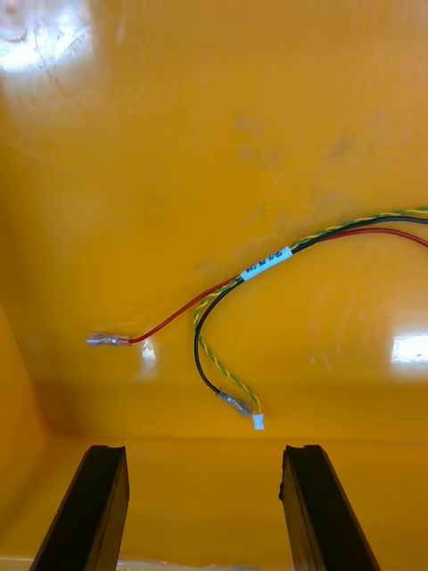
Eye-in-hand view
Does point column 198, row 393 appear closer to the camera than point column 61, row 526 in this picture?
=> Nope.
